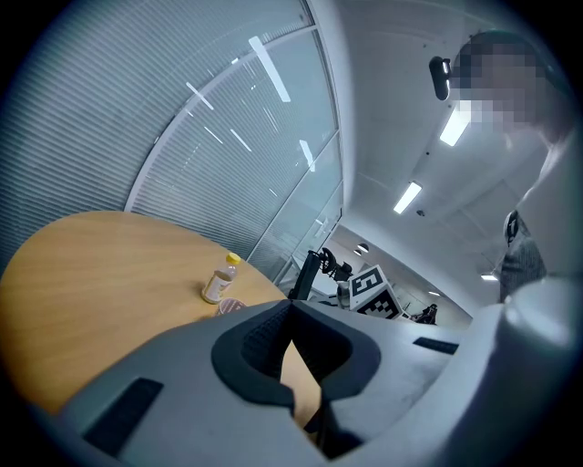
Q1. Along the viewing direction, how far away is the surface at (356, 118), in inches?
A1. 58.4 inches.

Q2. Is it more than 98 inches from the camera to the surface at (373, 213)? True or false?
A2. True.

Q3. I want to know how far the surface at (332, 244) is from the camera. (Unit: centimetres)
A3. 529.3 centimetres.

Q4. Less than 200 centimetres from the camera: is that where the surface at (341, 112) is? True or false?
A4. True.

